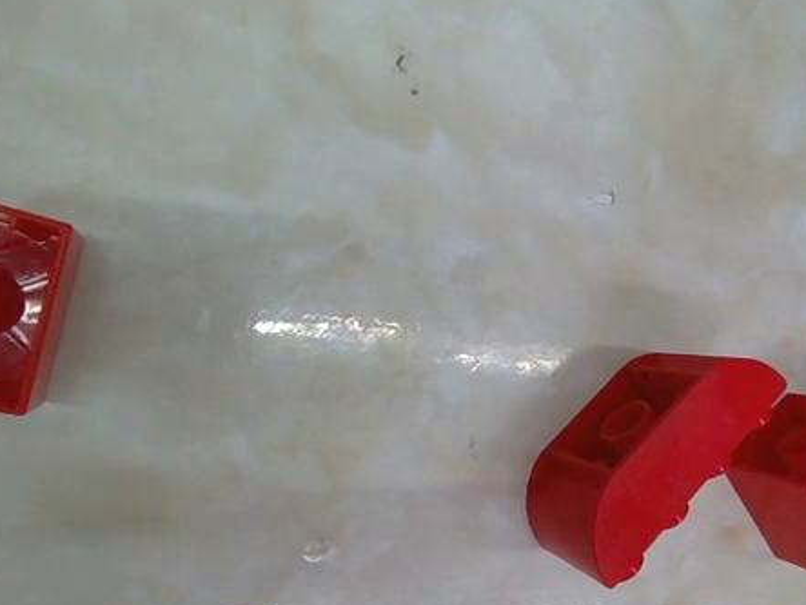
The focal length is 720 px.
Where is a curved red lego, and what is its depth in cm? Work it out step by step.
Position in the image: (647, 458)
Opposite edges: (553, 553), (722, 358)
Span in pixels = √((722 - 553)² + (553 - 358)²) = 258 px
Real span ≈ 5.9 cm
Depth = focal length · real span / span in pixels = 720 · 5.9 / 258 = 16.5 cm
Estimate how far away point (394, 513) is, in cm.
16.2
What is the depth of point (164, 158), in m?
0.137
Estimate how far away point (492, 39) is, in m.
0.162
